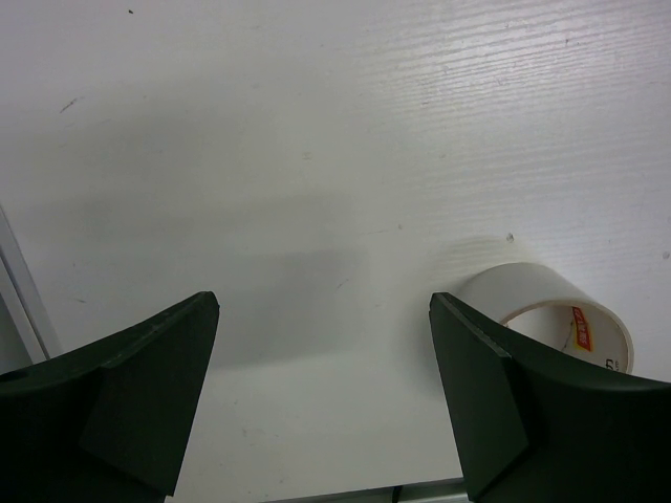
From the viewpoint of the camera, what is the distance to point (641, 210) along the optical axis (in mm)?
217

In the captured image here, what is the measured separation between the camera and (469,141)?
0.204 meters

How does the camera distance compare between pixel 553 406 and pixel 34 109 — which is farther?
pixel 34 109

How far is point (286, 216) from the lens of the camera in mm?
215

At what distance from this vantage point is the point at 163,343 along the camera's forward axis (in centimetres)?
10.6

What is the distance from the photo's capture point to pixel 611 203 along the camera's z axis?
0.216 meters

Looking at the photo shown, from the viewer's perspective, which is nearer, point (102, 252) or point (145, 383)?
point (145, 383)

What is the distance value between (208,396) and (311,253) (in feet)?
0.373

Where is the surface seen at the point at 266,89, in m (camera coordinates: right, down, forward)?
(-0.034, -0.080, 0.194)

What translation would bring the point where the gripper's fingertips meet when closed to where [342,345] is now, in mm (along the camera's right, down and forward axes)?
(8, 35, 92)

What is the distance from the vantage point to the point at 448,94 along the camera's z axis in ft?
0.644

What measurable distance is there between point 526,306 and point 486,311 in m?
0.019

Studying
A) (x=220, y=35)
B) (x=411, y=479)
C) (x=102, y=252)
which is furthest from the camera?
(x=411, y=479)

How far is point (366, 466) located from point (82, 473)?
232mm

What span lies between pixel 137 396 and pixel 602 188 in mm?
230

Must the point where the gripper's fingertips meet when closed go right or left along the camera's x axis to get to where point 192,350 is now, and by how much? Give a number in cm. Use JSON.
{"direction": "left", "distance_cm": 4.0}

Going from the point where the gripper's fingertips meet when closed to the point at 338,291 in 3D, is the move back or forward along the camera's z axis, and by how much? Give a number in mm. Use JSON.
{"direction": "forward", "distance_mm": 80}

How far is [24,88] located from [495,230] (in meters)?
0.243

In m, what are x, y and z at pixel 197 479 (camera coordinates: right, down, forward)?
(-0.095, 0.149, 0.272)

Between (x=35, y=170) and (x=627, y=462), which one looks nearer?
(x=627, y=462)

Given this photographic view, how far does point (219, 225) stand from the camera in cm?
21.6

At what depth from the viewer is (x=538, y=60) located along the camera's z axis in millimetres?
192

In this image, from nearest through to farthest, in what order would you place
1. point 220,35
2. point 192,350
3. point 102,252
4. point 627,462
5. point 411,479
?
1. point 627,462
2. point 192,350
3. point 220,35
4. point 102,252
5. point 411,479

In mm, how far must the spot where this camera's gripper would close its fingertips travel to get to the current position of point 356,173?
84

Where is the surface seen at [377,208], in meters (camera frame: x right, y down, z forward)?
(0.021, -0.026, 0.214)

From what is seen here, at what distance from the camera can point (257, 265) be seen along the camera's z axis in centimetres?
22.3

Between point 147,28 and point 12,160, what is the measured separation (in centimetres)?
9.6
